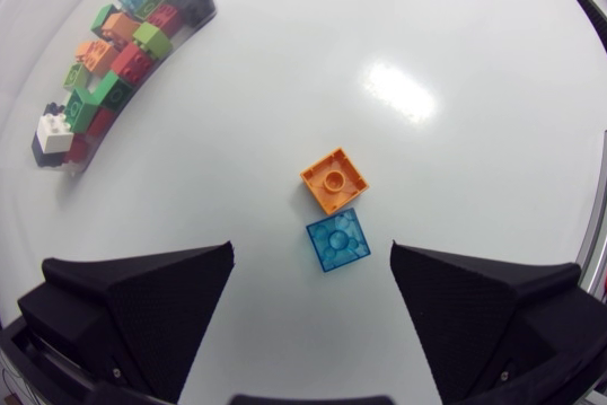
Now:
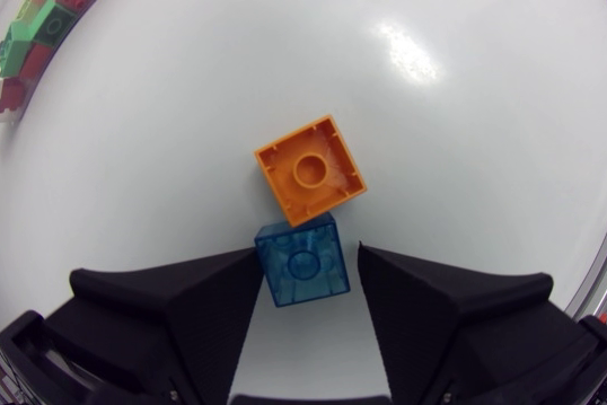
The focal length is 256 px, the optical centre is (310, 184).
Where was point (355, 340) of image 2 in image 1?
[384, 306]
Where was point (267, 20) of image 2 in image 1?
[291, 92]
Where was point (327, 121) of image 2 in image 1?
[339, 150]
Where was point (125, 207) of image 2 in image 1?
[202, 226]
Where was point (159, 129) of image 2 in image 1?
[228, 169]
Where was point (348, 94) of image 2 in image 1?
[349, 134]
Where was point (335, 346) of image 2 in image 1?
[369, 314]
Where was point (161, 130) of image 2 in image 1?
[229, 170]
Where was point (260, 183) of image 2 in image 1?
[304, 193]
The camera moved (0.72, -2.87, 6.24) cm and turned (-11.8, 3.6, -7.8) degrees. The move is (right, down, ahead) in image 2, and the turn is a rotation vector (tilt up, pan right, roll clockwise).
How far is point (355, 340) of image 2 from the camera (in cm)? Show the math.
Match in image 1: (384, 306)
Lens distortion: too large to triangulate
Depth ≈ 12.3 cm
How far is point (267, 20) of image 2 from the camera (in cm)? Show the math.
Match in image 1: (291, 92)
Lens distortion: too large to triangulate
Depth ≈ 10.8 cm
